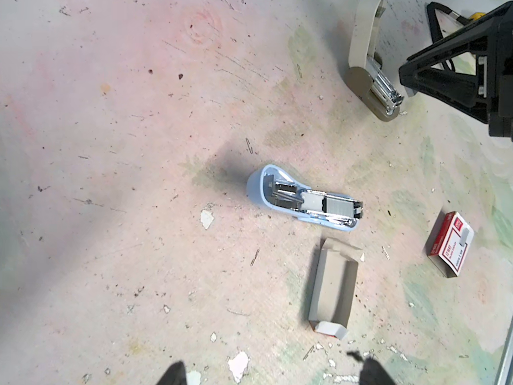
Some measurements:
Query: Distance from the jaw tips to the red-and-white box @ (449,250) along the approach axis, in centimetres? Leave out the unit.
Result: 18.6
Query: Left or right of the claw is the red-and-white box?
Result: right
